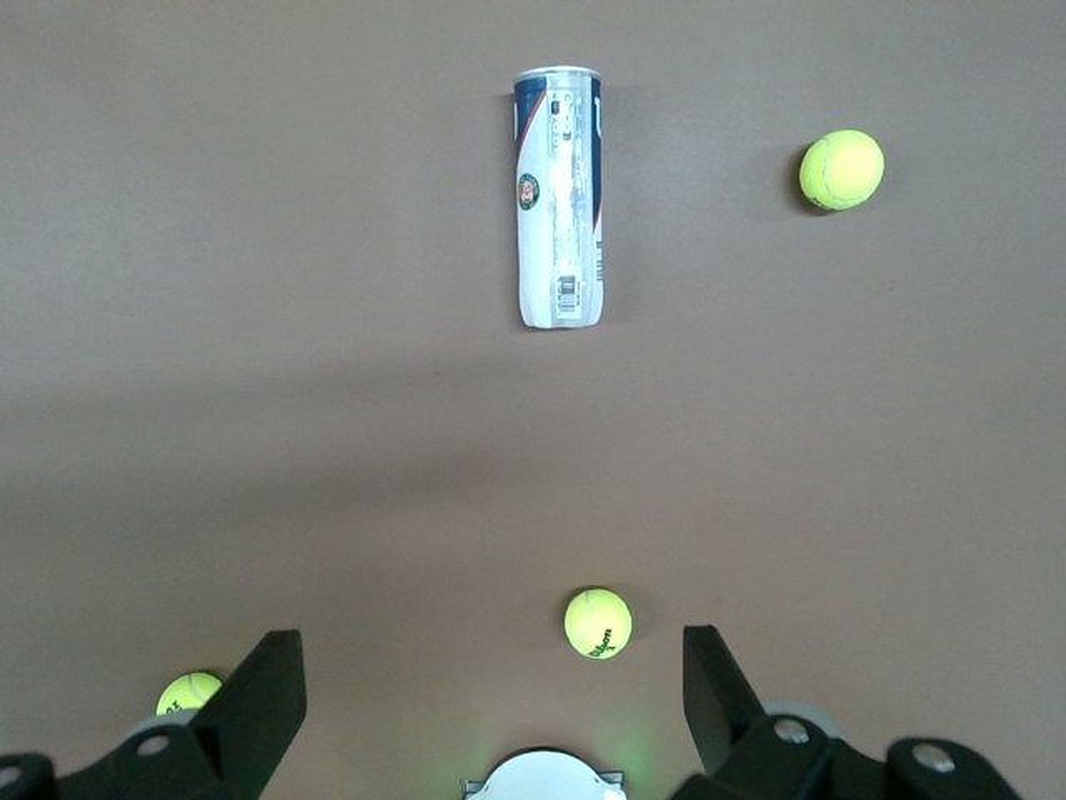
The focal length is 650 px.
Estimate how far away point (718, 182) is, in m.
0.597
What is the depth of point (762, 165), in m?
0.593
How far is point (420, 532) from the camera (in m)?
0.679
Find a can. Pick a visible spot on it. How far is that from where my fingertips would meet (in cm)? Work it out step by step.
Where the fingertips would meet: at (494, 637), depth ≈ 16.4 cm
Can: at (557, 99), depth ≈ 51.5 cm
Ahead = object depth − fingertip depth = 51.5 − 16.4 = 35.1 cm
Right of the fingertips ≈ 2.7 cm
Down from the fingertips ≈ -30.3 cm
Total distance = √(ahead² + right² + down²) = √(35.1² + 2.7² + (-30.3)²) = 46.4 cm
